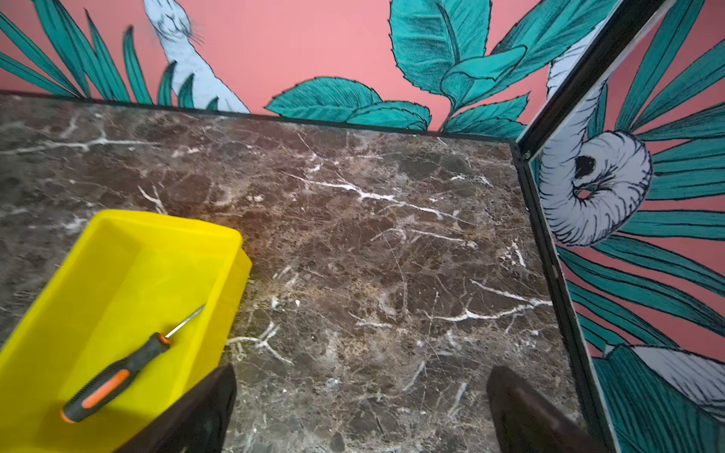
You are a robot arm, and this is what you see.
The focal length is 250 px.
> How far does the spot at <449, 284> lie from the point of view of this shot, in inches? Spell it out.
fourteen inches
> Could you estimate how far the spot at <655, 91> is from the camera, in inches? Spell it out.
thirteen inches
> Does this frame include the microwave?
no
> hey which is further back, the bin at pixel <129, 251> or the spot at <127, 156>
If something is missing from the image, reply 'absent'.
the spot at <127, 156>
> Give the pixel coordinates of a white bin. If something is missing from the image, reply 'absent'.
absent
